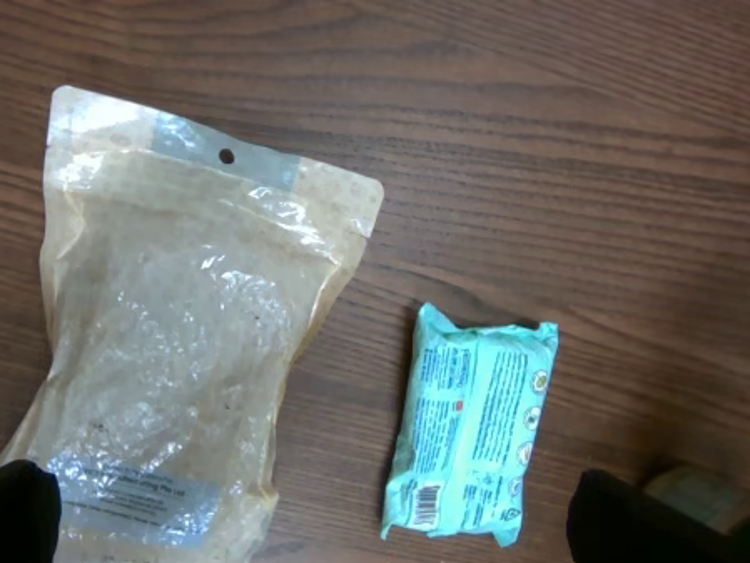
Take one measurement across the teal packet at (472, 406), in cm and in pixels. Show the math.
True size: about 11.6 cm
Endpoints: (450, 534), (487, 328)
Size in the image = sqrt((487 - 450)^2 + (534 - 328)^2) = 209 px
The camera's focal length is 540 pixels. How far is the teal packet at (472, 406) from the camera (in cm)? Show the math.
Depth = focal length * true size / size in the image = 540 * 11.6 / 209 = 30.0 cm
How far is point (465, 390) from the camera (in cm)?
27.6
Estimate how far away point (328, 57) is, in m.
0.28
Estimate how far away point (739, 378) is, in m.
0.33
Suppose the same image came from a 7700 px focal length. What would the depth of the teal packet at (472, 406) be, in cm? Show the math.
Depth = focal length * true size / size in the image = 7700 * 11.6 / 209 = 427.4 cm
